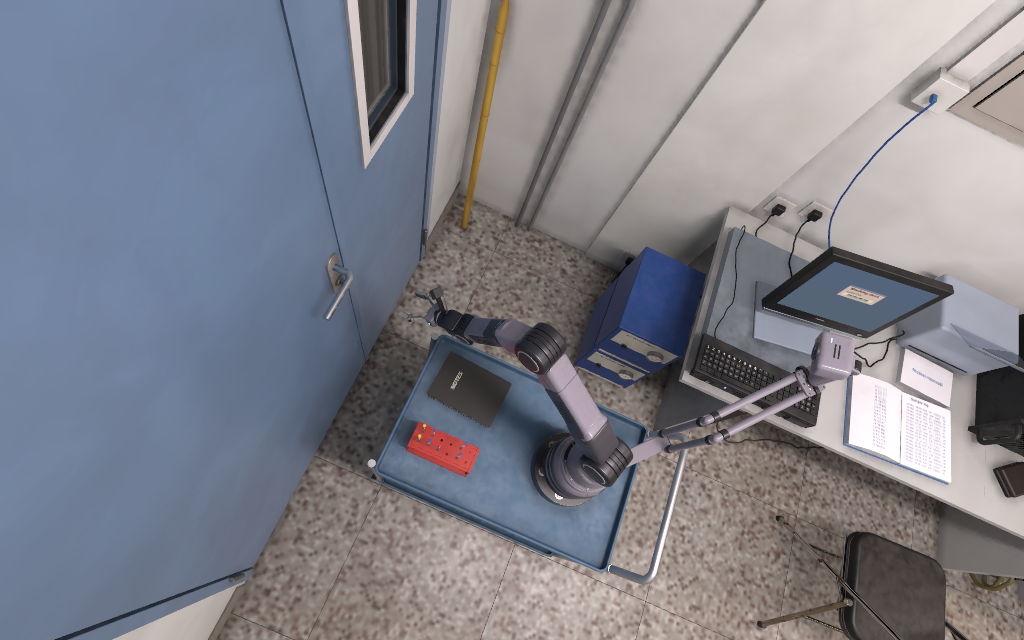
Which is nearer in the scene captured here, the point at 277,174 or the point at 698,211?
the point at 277,174

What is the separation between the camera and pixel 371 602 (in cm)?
201.4

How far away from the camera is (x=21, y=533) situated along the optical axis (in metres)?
0.653

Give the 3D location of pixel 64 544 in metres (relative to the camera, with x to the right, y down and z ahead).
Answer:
(-0.635, 0.318, 0.750)

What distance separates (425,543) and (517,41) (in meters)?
1.898

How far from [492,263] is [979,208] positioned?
1.825 m

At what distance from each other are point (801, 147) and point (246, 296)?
5.467 feet

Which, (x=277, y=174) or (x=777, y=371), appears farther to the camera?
(x=777, y=371)

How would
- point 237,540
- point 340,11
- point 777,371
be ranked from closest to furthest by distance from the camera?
point 340,11
point 237,540
point 777,371

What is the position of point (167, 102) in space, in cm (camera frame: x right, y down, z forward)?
(-37.3, -23.6, 57.3)

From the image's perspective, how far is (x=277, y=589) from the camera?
1.970 metres

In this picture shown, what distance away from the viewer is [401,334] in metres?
2.388

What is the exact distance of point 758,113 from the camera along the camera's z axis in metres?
1.646

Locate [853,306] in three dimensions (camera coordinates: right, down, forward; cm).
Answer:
(102.0, -4.0, 158.0)

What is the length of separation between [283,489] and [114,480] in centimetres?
116.7

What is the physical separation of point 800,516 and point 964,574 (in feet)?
2.869

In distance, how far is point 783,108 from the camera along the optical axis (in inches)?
62.98

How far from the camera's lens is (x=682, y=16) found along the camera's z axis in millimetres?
1498

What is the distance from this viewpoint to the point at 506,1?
1636mm

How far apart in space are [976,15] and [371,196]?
4.922 feet

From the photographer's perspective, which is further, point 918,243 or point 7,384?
point 918,243

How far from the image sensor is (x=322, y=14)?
0.792 meters

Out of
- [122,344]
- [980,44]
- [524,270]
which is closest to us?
[122,344]
